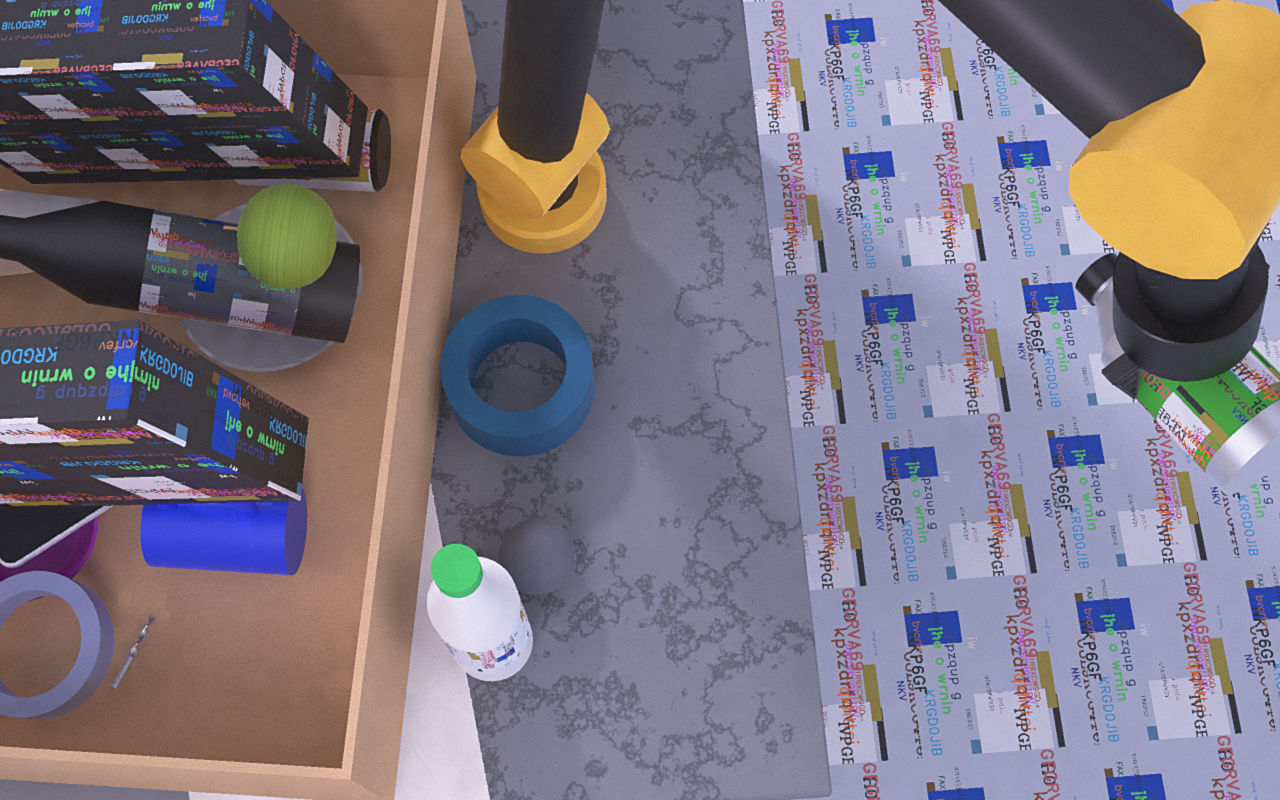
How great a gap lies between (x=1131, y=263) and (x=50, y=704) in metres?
0.779

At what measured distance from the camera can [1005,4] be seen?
25.27 inches

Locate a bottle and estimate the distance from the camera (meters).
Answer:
(478, 613), 1.002 meters

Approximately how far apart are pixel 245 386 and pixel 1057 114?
1510 millimetres

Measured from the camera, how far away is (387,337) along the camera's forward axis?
124.8cm

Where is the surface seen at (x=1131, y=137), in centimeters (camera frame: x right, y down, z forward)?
(19.7, -10.5, 63.0)

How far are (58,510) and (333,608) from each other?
8.40 inches

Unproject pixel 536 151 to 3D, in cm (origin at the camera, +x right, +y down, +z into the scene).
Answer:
(-7.6, -18.1, 114.8)

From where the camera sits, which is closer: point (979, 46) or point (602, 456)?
point (602, 456)

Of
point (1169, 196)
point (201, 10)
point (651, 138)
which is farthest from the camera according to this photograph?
point (651, 138)

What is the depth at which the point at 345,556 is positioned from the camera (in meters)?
1.189

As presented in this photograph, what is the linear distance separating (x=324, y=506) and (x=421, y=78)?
0.378 meters

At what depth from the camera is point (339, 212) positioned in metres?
1.286

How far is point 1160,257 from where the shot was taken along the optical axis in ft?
2.213

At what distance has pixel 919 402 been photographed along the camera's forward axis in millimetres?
2059

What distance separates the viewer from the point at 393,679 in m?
1.100

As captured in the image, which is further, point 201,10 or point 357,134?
point 357,134

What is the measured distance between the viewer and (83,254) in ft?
3.644
